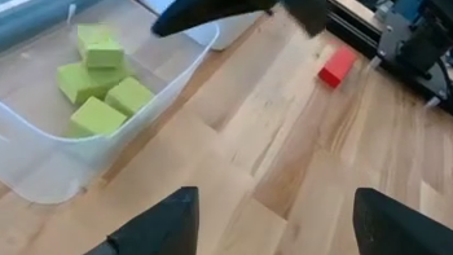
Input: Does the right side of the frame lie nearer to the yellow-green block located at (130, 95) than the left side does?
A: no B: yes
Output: A
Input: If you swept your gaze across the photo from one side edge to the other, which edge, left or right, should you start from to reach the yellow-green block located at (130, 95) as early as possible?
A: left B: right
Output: A
